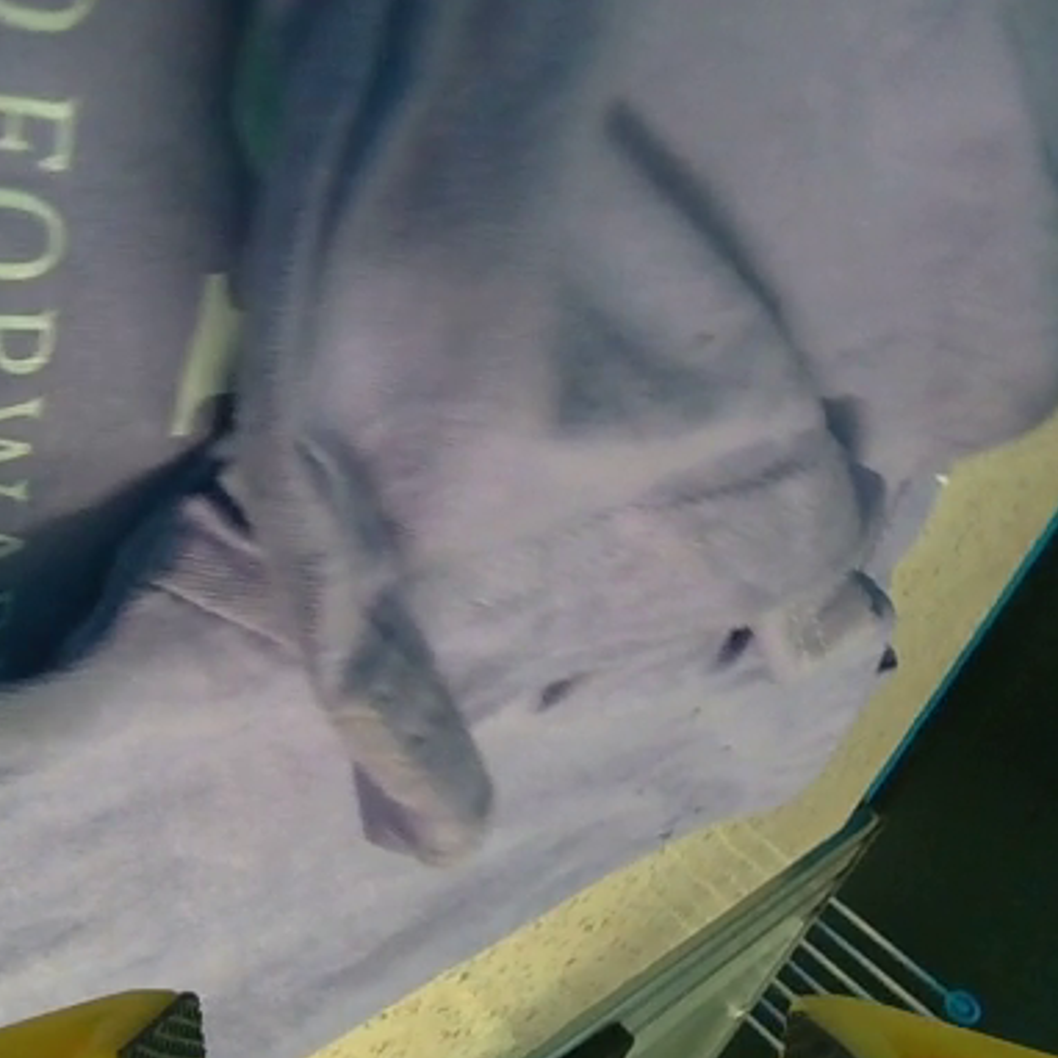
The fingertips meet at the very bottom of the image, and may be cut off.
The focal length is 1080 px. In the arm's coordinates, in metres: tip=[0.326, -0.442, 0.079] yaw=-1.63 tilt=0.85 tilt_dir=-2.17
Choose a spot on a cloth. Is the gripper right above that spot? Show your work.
Cloth: at (641, 289)
Where the gripper would land: (142, 688)
Error right in the picture ≈ 0.059 m
Error up in the picture ≈ 0.031 m
Picture right, in the arm's axes = (cos(yaw), sin(yaw)) = (cos(-1.63), sin(-1.63)) = (-0.059, -0.998)
Picture up, in the arm's axes = (-sin(yaw), cos(yaw)) = (0.998, -0.059)
Move = error right · picture right + error up · picture up = 0.059 · (-0.059, -0.998) + 0.031 · (0.998, -0.059) = (0.027, -0.061) m
Goal = tip + move = (0.326, -0.442) + (0.027, -0.061) = (0.353, -0.503) m
Length of the move = √(0.027² + (-0.061)²) = 0.067 m
Lined up (within 0.02 m)? 0.067 ≥ 0.02, so no
